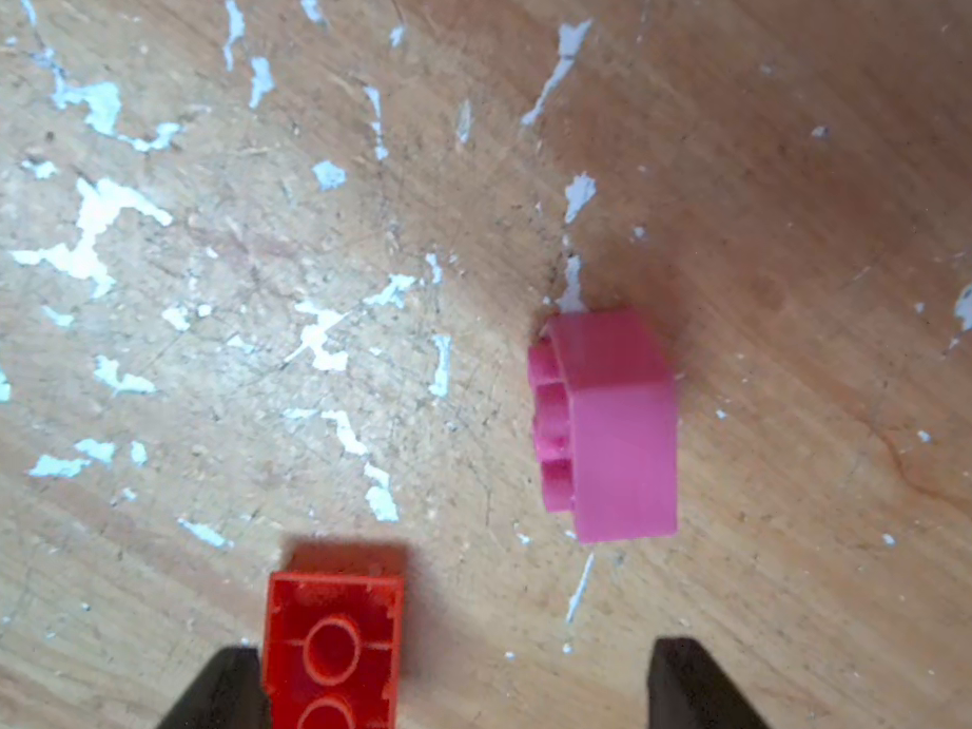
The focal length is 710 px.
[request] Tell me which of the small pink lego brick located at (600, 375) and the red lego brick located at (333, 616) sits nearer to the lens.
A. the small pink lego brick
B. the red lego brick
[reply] A
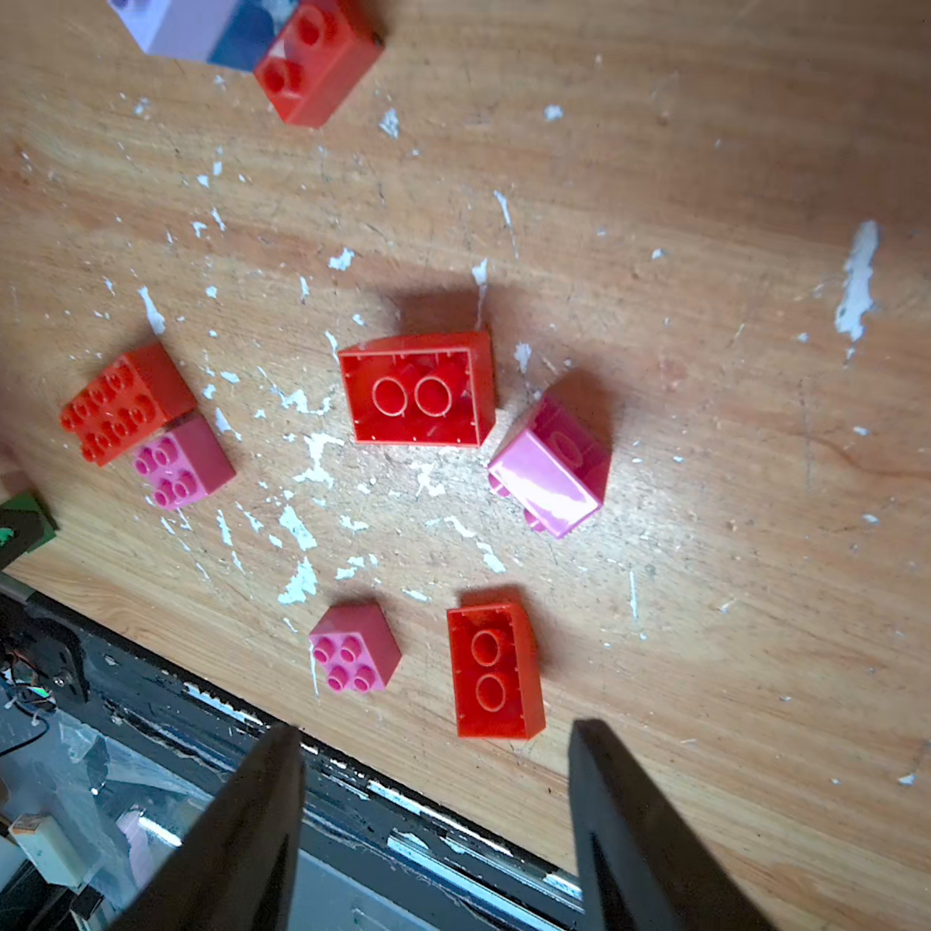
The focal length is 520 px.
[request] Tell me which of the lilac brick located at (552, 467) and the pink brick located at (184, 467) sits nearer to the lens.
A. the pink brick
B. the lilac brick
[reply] B
